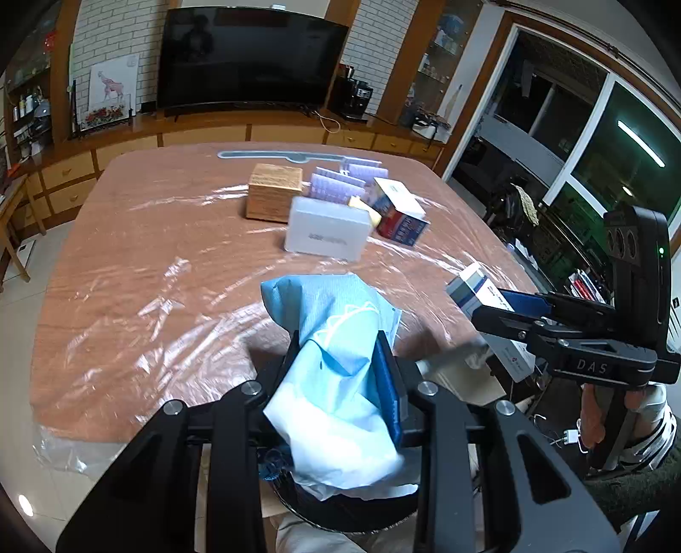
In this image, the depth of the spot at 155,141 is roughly 107.3 cm.
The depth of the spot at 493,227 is 154.7 cm.
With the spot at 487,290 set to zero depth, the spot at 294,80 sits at 120.1 cm.
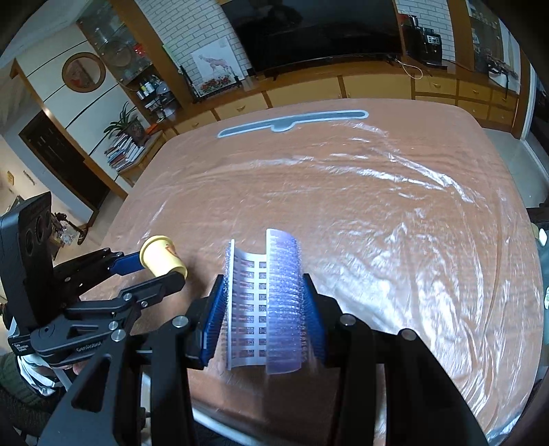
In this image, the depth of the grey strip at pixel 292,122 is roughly 29.5 cm.
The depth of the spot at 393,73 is 93.8 cm.
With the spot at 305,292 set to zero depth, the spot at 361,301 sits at 3.0 cm.
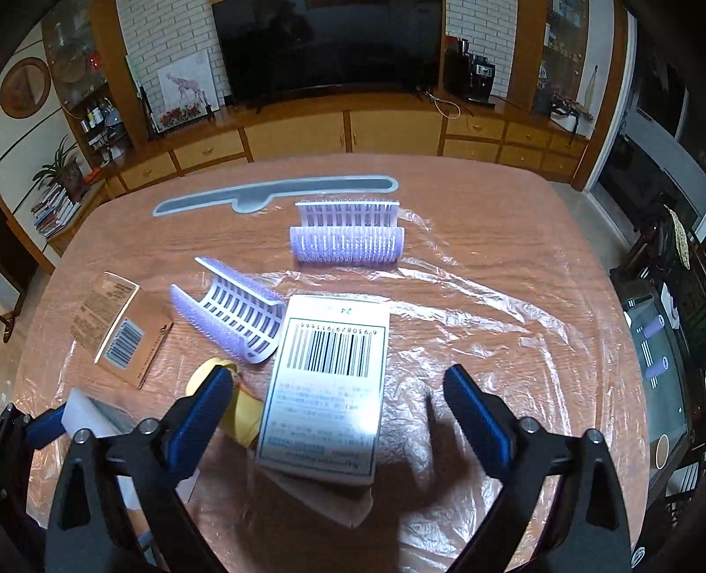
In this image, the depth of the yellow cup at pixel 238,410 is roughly 11.1 cm.
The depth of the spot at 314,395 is 9.5 cm.
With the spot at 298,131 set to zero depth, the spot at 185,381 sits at -109.2 cm.
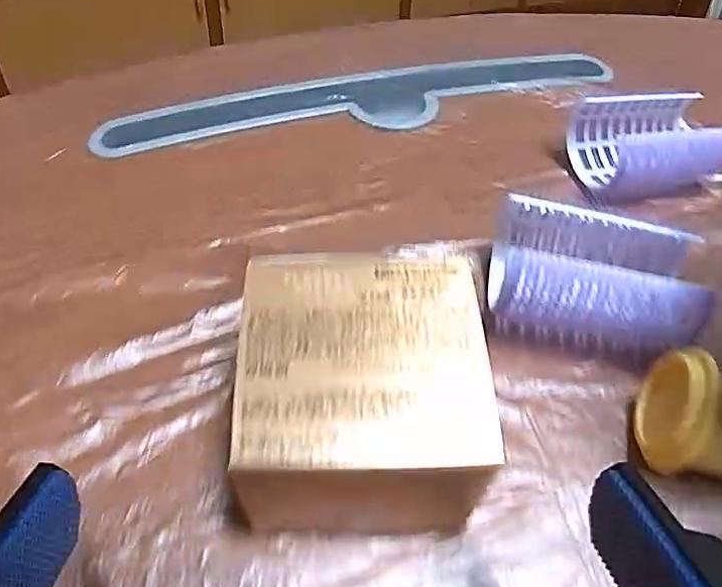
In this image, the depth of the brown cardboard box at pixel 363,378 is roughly 12.8 cm.
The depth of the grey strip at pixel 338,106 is 26.3 cm.
